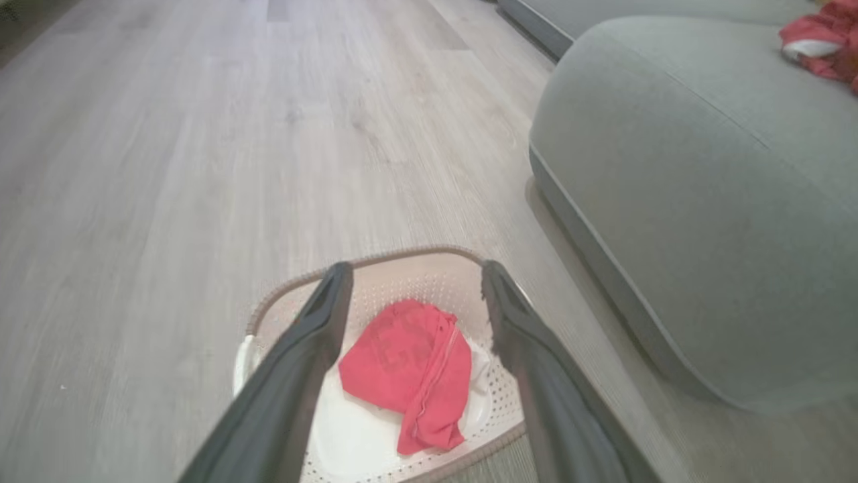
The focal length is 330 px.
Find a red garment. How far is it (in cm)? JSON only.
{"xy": [406, 363], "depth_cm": 43.0}
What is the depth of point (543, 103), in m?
0.591
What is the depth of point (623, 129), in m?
0.435
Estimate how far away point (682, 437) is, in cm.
44.0
